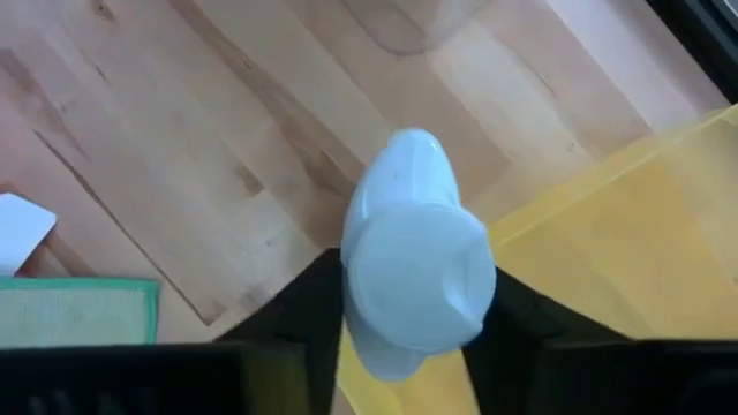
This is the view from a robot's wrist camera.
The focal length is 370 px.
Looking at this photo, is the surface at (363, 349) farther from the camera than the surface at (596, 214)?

no

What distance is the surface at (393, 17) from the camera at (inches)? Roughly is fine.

10in

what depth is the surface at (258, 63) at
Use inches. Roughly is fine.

10in

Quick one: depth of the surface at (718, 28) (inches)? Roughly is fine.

9in

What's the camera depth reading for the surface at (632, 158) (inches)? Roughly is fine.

10in

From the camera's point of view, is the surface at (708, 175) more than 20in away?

no

